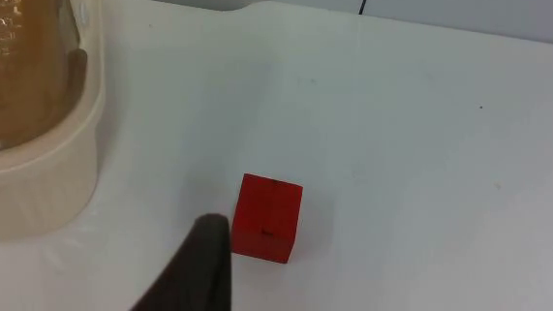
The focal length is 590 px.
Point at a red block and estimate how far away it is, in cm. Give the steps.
Position in the image: (267, 217)
Edges: (257, 258), (274, 179)
Size in pixels = sqrt((274 - 257)**2 + (258 - 179)**2) = 81 px
Physical size ~ 6.8 cm
Depth = focal length * physical size / size in pixels = 590 * 6.8 / 81 = 49.5 cm
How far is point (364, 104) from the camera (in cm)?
61.1
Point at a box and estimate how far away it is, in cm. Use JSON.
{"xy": [25, 166], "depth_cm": 37.2}
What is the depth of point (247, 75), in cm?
61.8
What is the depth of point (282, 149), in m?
0.56
